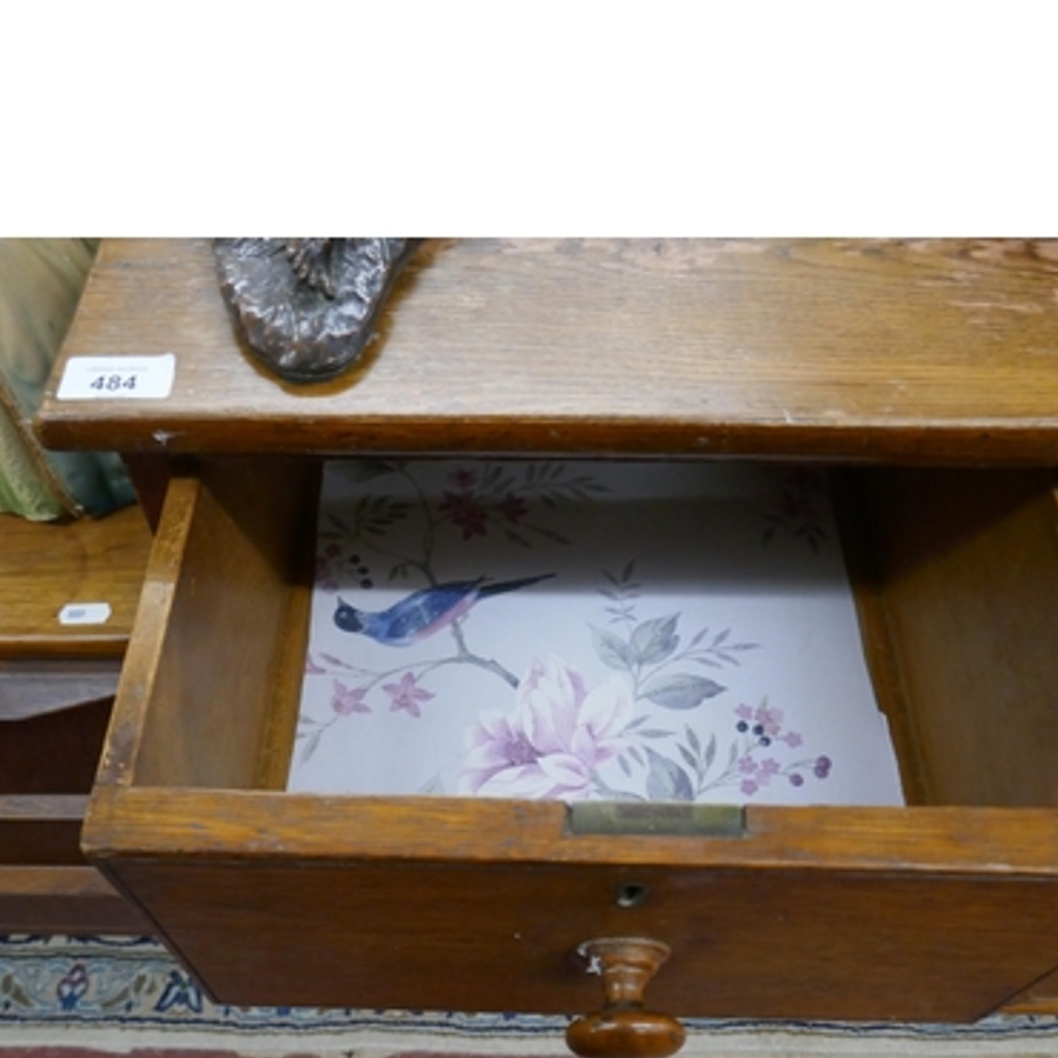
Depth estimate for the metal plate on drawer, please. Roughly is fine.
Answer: 25 in.
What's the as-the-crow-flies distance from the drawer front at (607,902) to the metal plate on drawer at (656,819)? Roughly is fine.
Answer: 2 in.
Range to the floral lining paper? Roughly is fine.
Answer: 35 in.
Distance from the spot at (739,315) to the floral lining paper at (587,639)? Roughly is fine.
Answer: 9 in.
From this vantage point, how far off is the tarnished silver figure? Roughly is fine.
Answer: 28 in.
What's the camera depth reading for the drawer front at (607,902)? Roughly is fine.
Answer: 26 in.
